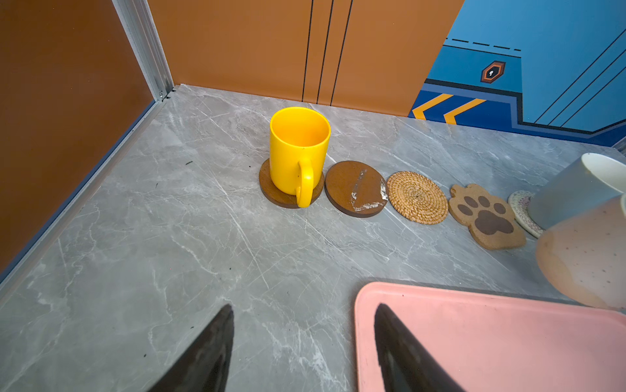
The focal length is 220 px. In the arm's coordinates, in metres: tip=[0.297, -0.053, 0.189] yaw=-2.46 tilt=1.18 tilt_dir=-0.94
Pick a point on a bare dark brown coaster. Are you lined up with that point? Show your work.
Bare dark brown coaster: pixel (355, 187)
Going straight down, the gripper lands at: (280, 363)
Offset right in the image: about 0.110 m
Offset up in the image: about 0.223 m
Image right, in the arm's axes = (cos(yaw), sin(yaw)) = (cos(-2.46), sin(-2.46)) = (-0.777, -0.630)
Image up, in the arm's axes = (-sin(yaw), cos(yaw)) = (0.630, -0.777)
Move = offset right * image right + offset up * image up = 0.110 * (-0.777, -0.630) + 0.223 * (0.630, -0.777) = (0.055, -0.243) m
Target = tip + move = (0.297, -0.053) + (0.055, -0.243) = (0.352, -0.296) m
Distance to move = sqrt(0.055^2 + (-0.243)^2) = 0.249 m
Lined up (within 0.02 m)? 0.249 >= 0.02, so no
